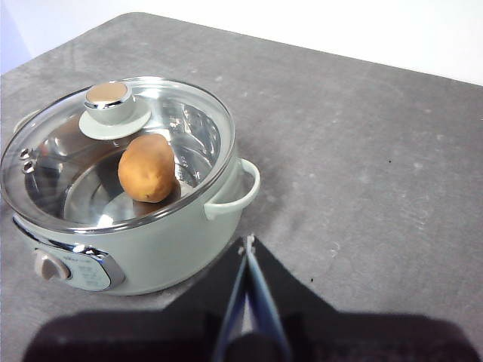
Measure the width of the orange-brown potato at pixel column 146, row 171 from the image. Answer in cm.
6.1

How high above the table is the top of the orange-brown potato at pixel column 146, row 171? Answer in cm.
10.9

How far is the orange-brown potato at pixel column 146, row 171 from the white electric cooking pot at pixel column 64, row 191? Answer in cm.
12.0

